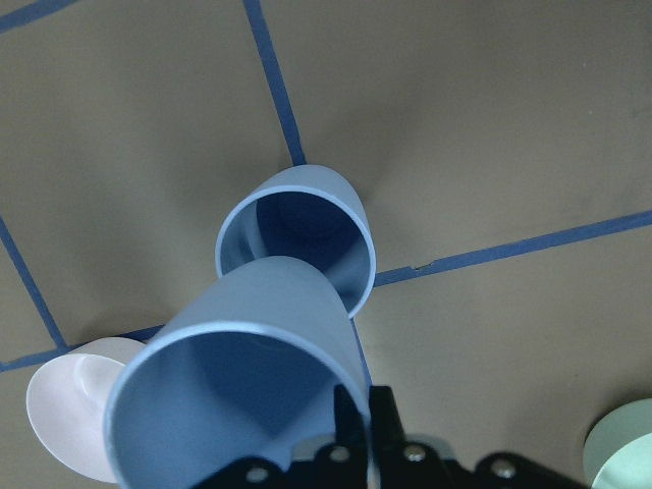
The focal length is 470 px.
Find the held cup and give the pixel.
234,397

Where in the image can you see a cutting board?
cutting board not visible

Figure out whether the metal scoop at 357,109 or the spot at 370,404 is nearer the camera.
metal scoop not visible

